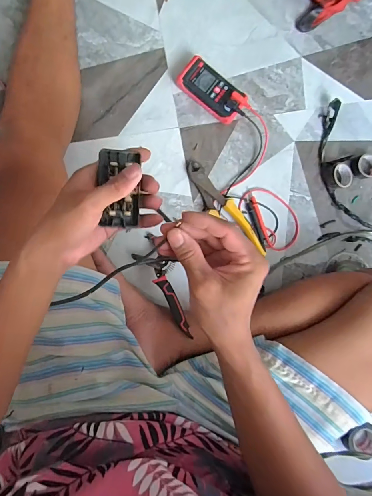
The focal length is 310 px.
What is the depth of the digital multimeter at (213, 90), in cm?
54.5
